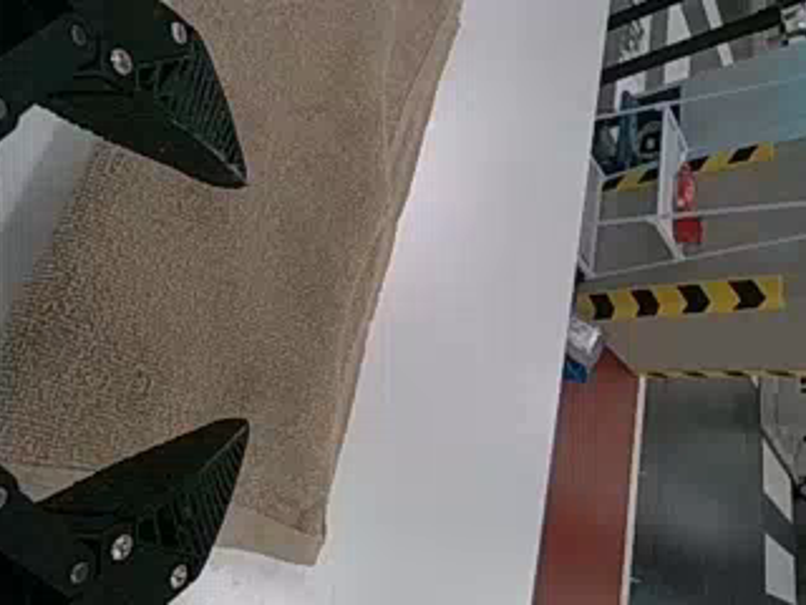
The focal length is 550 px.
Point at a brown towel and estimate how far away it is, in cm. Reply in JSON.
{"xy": [195, 308], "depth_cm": 23.4}
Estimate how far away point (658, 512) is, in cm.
310.1
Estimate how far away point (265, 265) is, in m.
0.261
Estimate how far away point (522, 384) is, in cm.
47.0
